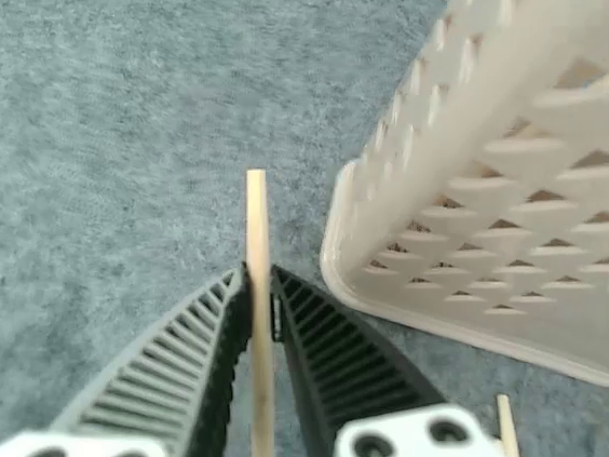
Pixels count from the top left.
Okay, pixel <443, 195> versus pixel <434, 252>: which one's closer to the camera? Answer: Pixel <443, 195>.
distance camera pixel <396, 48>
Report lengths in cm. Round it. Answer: Roughly 28 centimeters.
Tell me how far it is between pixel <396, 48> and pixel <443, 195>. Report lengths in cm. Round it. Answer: Roughly 19 centimeters.
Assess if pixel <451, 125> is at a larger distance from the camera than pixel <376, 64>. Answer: Nope.
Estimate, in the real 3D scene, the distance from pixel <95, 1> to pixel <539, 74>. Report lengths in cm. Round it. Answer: Roughly 23 centimeters.
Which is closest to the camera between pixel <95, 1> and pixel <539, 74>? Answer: Pixel <539, 74>.
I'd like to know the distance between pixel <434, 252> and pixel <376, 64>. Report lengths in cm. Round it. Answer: Roughly 16 centimeters.
